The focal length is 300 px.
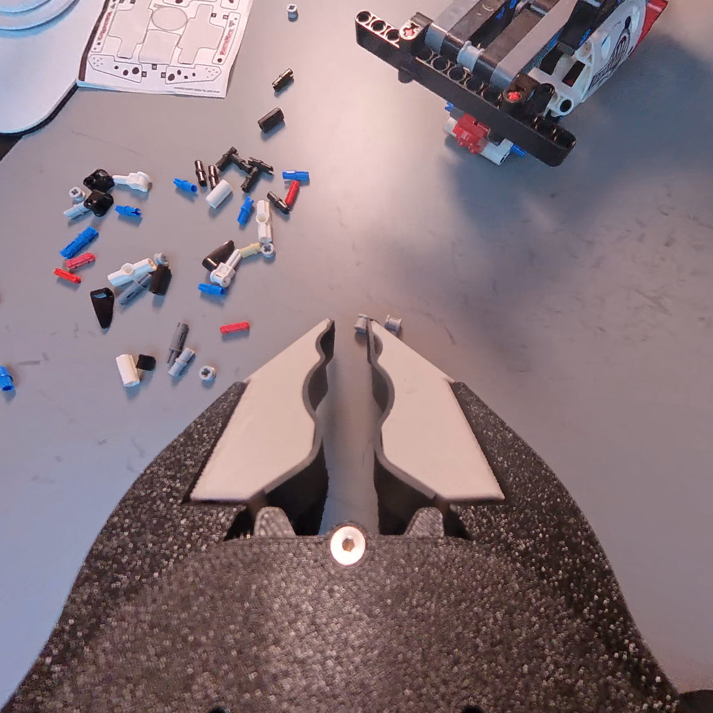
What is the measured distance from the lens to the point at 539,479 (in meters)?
0.07

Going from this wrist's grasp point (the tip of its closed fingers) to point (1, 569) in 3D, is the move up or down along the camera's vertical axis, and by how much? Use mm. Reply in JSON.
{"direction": "down", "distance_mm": 120}

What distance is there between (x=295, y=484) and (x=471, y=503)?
3.8 cm

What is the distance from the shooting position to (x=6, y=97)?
0.21m

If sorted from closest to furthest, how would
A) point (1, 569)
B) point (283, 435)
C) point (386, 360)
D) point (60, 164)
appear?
1. point (283, 435)
2. point (386, 360)
3. point (1, 569)
4. point (60, 164)

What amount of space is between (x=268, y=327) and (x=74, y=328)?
0.11 metres

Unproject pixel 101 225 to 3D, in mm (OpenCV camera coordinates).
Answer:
(-158, -82, 186)

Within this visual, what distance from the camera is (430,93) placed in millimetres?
192

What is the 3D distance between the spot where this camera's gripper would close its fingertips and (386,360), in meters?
0.05

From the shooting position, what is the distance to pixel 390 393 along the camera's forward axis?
0.10m

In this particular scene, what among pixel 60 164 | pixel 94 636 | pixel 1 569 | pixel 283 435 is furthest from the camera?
pixel 60 164

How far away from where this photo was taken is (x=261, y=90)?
0.20 m

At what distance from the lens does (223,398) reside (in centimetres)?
9.0

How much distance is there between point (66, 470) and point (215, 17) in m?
0.31

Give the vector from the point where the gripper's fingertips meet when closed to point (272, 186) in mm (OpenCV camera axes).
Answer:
(-52, -91, 33)

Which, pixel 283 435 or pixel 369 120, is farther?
pixel 369 120

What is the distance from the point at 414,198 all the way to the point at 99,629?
20.4 cm

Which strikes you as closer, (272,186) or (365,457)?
(365,457)

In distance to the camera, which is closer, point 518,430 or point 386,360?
point 386,360

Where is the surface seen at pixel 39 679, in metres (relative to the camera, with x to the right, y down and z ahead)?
(-0.043, 0.044, 0.041)

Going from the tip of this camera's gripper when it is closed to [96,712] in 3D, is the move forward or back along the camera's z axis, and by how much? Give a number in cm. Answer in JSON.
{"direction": "back", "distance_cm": 11.6}

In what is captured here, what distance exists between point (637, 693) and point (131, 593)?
0.07 metres

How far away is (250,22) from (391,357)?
275mm

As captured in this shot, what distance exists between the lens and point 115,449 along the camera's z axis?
0.516 feet

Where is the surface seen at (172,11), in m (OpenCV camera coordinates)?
(-0.131, -0.246, 0.213)

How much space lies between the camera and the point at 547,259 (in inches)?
6.51

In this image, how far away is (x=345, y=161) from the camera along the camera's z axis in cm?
18.6
